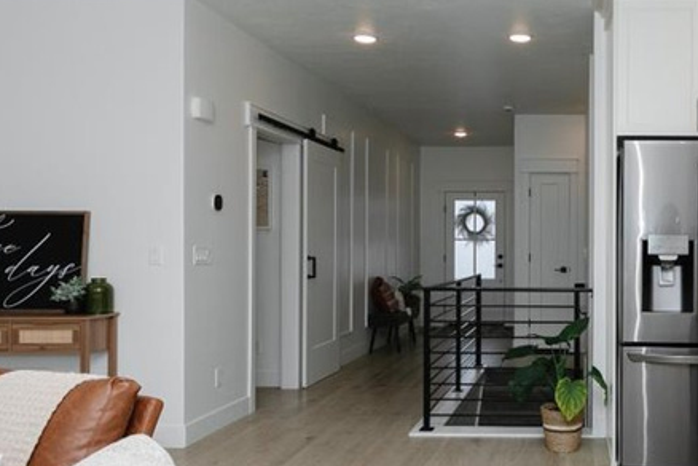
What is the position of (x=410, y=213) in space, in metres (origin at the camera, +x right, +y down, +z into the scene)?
(0.88, -0.26, 11.23)

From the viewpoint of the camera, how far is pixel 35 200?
527cm

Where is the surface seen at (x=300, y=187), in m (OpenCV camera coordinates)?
(-0.35, -0.36, 6.98)

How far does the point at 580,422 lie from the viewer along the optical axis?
4.65 meters

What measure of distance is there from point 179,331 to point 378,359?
4.15 m

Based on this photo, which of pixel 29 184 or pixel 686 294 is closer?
pixel 686 294

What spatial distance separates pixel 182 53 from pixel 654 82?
271 centimetres

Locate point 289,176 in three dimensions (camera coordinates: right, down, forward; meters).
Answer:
(-0.44, -0.45, 6.99)

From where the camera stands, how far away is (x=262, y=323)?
23.2 feet

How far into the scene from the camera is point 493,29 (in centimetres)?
555

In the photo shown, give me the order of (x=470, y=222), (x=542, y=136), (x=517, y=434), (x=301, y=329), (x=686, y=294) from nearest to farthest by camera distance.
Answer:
(x=686, y=294) < (x=517, y=434) < (x=301, y=329) < (x=542, y=136) < (x=470, y=222)

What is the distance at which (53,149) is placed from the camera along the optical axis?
17.3 ft

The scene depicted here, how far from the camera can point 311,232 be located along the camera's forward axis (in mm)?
7213

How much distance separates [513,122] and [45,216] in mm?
5615

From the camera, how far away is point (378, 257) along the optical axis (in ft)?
31.7

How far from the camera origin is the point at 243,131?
19.4 ft

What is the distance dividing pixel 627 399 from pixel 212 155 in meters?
2.98

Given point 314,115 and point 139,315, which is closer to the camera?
point 139,315

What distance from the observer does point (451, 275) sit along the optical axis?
11720 millimetres

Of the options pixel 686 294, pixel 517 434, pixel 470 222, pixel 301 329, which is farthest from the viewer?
pixel 470 222

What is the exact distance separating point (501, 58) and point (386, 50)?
89cm

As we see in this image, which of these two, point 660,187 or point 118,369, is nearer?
point 660,187

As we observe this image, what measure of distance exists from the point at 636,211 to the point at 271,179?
367cm
